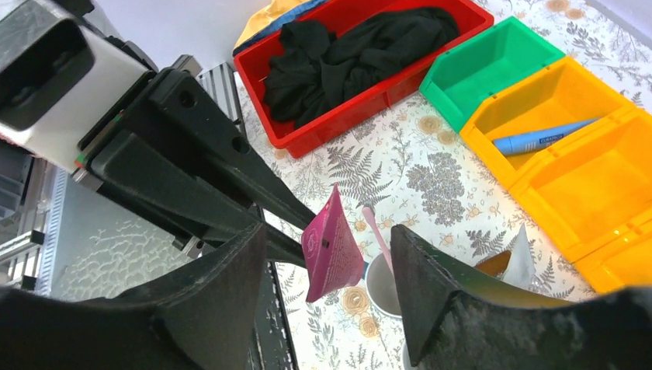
### How much distance separates the camera from the blue tube located at column 541, row 139? [centimeters]
49.0 cm

### How far does the point at column 167, row 95 lie from the point of view of this shot? [centimeters]
15.0 cm

### Need to know if the white tube located at column 521, row 260 is further from the camera than the point at column 28, row 253.
No

### Estimate depth: the point at column 63, row 123. [centimeters]
14.1 cm

### What distance is the point at column 129, row 158 from the camera at? [centimeters]
14.3 cm

### distance camera the point at column 430, row 345
[centimeters]
9.1 cm

### How far from the camera would you say the point at column 577, row 200 is? [centimeters]
46.7 cm

### At what distance from the camera does the point at column 627, row 37 appear? [centimeters]
56.6 cm

